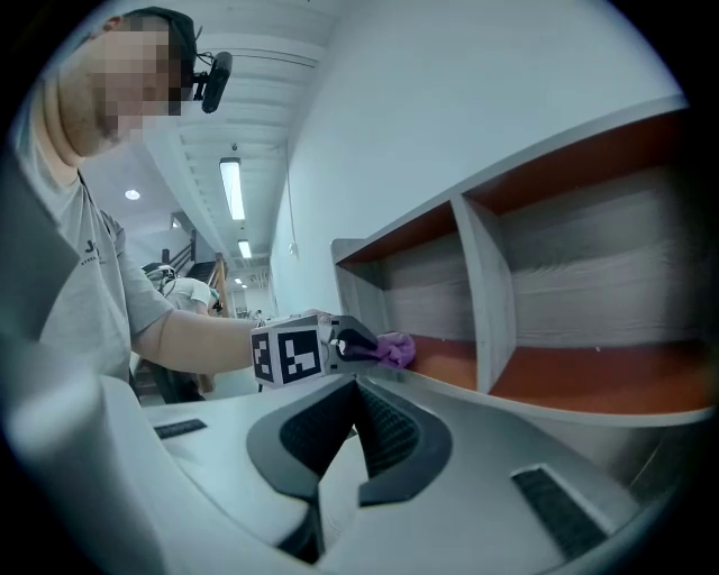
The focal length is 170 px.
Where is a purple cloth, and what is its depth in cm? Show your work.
Position in the image: (396, 350)
Opposite edges: (381, 364), (385, 334)
Span in pixels = sqrt((385 - 381)^2 + (364 - 334)^2) = 30 px
Physical span ≈ 5.2 cm
Distance = focal length * physical span / span in pixels = 170 * 5.2 / 30 = 29.5 cm
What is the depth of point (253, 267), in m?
4.08
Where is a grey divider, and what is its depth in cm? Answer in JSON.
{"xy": [488, 270], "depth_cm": 14.8}
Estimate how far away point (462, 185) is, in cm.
13.3
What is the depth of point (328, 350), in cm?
22.5
